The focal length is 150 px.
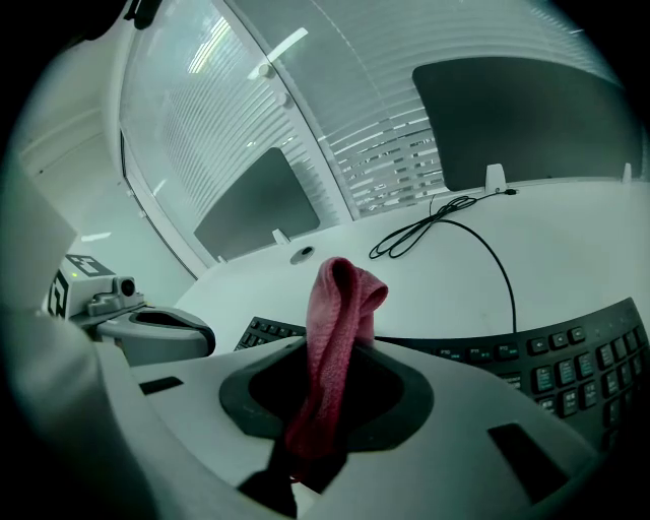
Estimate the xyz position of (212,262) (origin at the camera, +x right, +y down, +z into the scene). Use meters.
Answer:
(-0.819, 0.009, 0.935)

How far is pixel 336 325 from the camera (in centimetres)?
9.3

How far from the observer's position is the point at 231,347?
0.216 metres

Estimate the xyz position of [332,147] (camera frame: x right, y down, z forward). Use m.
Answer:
(0.010, -0.260, 0.303)

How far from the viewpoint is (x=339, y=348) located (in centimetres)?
8.3

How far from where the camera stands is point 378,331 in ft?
0.457

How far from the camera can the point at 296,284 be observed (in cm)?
27.7

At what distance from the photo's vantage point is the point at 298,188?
35.6 cm

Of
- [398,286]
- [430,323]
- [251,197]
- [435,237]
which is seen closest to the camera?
[430,323]

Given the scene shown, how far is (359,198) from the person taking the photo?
0.358 meters

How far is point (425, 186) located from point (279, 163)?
1.103 ft

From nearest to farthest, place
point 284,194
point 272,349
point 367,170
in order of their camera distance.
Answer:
point 272,349 < point 367,170 < point 284,194

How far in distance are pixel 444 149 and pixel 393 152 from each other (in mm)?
103

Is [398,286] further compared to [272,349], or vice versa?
[398,286]

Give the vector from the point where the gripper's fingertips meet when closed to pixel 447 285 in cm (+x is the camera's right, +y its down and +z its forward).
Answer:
(13.2, -2.7, 3.0)

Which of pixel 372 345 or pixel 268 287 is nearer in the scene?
pixel 372 345

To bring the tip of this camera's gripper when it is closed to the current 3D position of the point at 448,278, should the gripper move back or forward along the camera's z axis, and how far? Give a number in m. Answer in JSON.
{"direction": "forward", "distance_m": 0.035}

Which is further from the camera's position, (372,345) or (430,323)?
(430,323)

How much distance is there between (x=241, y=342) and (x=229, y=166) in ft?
1.836

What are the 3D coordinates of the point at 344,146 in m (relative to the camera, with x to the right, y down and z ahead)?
(0.037, -0.256, 0.295)

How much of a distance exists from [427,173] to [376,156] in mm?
113

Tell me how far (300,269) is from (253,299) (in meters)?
0.125

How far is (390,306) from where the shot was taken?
155 mm

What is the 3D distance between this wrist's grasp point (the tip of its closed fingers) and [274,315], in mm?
156

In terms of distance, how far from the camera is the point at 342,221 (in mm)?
407

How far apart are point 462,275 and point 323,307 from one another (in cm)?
15.3

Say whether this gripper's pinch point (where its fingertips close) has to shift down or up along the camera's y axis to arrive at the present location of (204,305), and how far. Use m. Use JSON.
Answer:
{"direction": "down", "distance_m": 0.100}
